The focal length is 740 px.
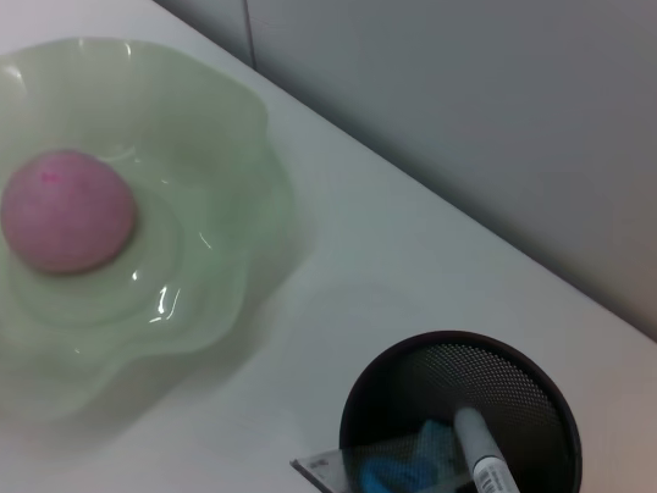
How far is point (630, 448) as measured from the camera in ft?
1.170

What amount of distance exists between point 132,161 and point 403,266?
0.171 metres

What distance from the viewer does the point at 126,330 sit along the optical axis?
1.283 ft

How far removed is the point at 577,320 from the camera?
1.282ft

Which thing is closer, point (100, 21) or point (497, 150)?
point (497, 150)

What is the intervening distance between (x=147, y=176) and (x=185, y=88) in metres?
0.057

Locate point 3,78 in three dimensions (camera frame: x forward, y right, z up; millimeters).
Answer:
(415, -178, 92)

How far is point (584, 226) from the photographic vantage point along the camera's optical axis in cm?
37.5

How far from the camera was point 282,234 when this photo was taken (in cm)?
42.1

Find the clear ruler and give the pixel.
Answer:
(337, 475)

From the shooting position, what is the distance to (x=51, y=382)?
0.368 metres

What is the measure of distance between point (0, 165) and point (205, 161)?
11.3cm

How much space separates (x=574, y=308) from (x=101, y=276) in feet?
0.835

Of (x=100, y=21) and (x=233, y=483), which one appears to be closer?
(x=233, y=483)

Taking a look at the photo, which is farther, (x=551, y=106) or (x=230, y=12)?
(x=230, y=12)

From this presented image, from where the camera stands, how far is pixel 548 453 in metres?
0.272

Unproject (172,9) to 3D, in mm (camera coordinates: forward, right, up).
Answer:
(538, -112, 172)

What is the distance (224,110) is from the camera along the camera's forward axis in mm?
410
